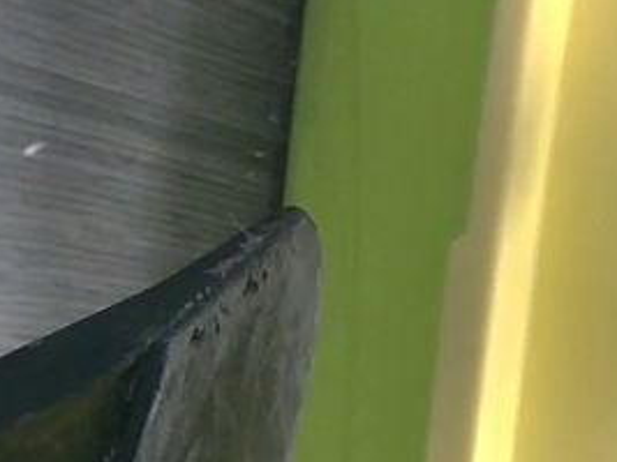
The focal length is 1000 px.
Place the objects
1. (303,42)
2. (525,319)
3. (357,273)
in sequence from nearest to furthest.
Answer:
(525,319), (357,273), (303,42)

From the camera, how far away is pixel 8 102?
0.19 meters

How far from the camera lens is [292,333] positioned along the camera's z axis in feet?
0.45

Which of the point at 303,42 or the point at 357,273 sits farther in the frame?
the point at 303,42

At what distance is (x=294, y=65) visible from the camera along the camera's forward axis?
0.774 feet

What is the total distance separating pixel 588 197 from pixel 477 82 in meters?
0.03

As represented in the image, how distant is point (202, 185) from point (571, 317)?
3.61 inches

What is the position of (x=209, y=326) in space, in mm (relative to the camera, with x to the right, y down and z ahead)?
(-9, 9, 108)

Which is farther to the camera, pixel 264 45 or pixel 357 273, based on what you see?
pixel 264 45

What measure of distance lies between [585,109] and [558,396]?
5.1 cm

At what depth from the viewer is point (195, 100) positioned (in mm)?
220

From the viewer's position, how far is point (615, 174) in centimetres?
16.1

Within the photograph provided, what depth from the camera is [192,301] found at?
0.11 meters

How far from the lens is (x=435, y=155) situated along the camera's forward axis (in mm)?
180

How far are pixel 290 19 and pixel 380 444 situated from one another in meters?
0.10

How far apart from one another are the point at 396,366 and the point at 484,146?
5.1cm

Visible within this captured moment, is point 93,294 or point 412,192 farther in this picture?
point 93,294

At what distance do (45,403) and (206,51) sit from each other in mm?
145

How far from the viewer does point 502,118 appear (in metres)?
0.16

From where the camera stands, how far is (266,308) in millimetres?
126

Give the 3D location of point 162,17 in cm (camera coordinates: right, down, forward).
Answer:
(-2.8, -4.3, 21.0)

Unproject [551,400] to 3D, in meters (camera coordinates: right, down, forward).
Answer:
(0.042, 0.030, 0.175)

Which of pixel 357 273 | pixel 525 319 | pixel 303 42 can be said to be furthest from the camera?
pixel 303 42
